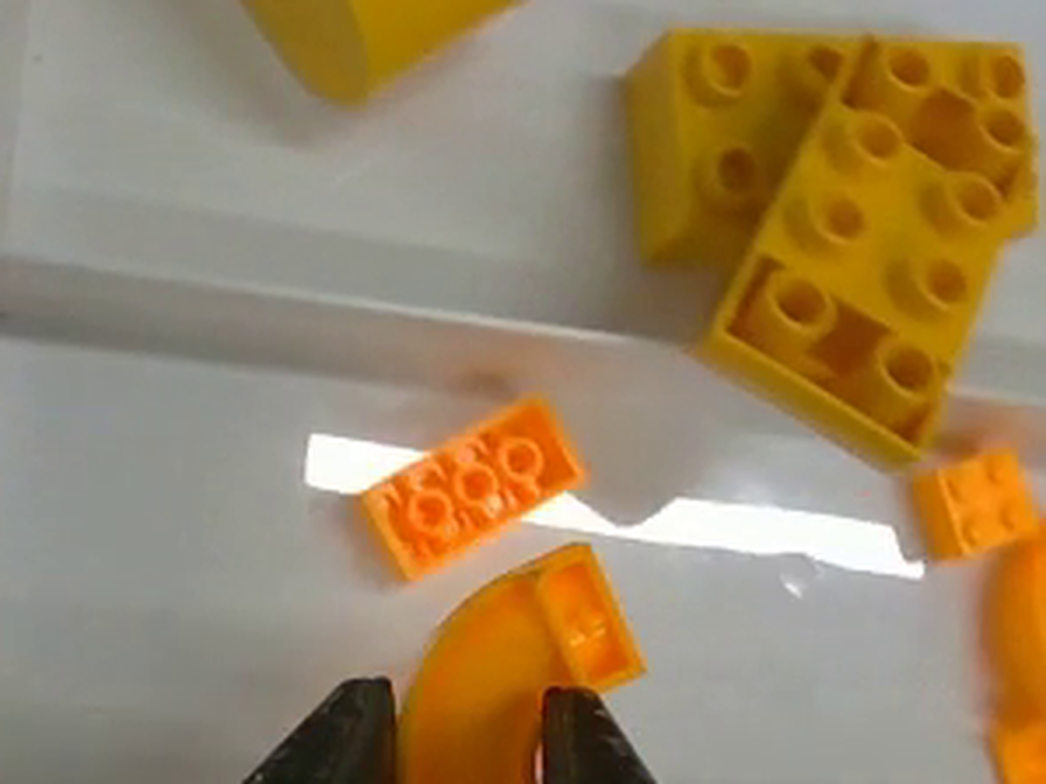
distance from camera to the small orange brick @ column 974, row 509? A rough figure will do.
23 cm.
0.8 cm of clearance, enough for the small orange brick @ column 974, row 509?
No.
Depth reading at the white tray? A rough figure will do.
18 cm.
